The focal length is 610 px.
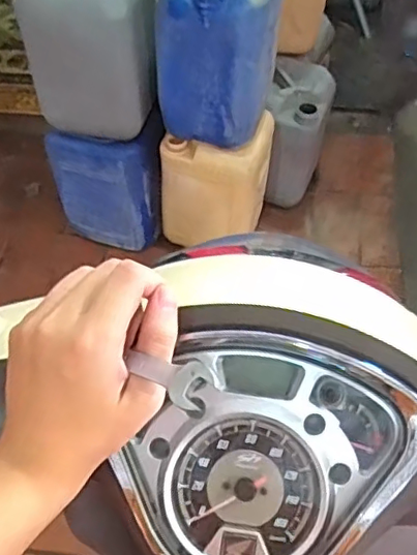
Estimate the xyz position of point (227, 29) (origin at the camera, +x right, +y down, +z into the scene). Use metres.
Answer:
(0.039, -0.511, 1.269)

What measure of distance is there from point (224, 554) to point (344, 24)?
105.77 inches

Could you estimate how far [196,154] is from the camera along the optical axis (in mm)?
1535

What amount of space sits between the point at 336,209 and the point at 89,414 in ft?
5.751

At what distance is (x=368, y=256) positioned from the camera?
1.842 metres

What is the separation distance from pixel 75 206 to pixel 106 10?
1.871 feet

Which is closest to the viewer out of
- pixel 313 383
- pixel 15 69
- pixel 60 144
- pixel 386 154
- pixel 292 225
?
pixel 313 383

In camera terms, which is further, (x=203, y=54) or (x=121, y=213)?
(x=121, y=213)

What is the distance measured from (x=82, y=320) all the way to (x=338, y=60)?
8.289ft

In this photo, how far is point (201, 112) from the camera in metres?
1.423

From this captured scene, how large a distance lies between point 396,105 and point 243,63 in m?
1.228

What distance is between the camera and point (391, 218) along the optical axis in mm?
1940

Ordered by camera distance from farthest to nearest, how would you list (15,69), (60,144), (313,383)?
(15,69)
(60,144)
(313,383)

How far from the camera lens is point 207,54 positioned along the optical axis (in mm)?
1312

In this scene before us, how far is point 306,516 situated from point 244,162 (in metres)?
1.238

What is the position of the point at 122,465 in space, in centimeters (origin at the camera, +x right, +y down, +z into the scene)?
(-5.0, 11.0, 35.2)

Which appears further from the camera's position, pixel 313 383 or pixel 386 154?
pixel 386 154

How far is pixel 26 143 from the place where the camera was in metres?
2.123

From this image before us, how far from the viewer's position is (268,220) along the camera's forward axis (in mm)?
1895

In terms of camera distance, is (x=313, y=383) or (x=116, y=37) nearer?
(x=313, y=383)

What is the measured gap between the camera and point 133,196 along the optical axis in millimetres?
1633

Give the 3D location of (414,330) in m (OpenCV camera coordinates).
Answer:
(0.135, 0.035, 0.397)

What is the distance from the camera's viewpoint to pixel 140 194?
1.638 metres
